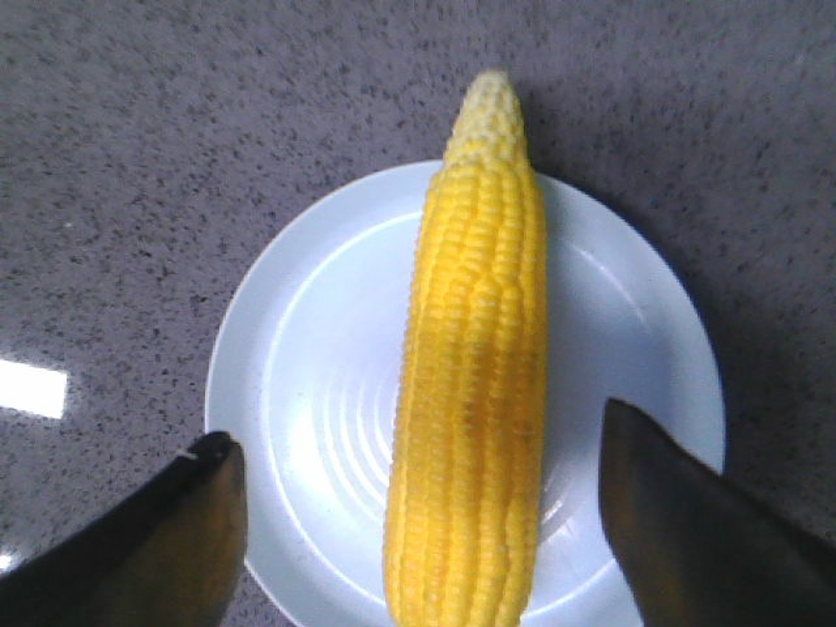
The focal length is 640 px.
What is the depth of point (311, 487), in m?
0.25
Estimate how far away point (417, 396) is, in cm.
20.3
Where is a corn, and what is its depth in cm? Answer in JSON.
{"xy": [460, 545], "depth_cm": 19.0}
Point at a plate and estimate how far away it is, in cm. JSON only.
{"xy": [306, 358], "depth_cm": 25.8}
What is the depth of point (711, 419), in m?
0.21
